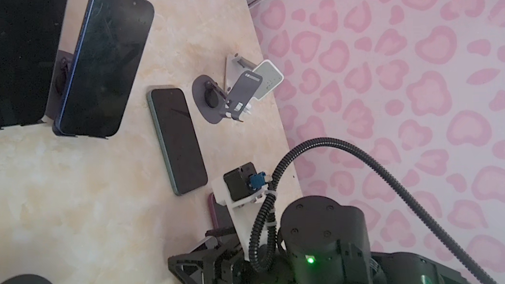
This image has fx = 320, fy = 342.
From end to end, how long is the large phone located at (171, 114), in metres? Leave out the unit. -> 0.146
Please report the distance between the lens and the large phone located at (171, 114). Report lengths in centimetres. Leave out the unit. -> 47.7
